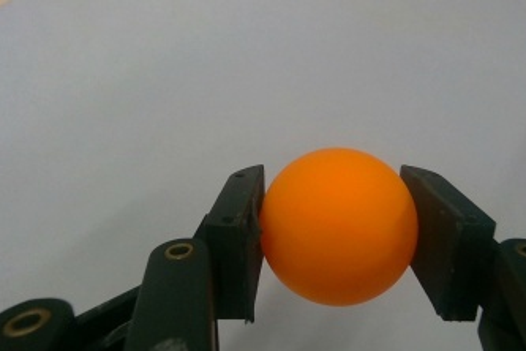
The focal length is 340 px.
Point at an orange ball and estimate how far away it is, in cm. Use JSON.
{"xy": [337, 215], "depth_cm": 8.2}
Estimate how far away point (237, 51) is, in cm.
20.5
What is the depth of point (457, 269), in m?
0.08
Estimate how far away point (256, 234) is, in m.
0.09
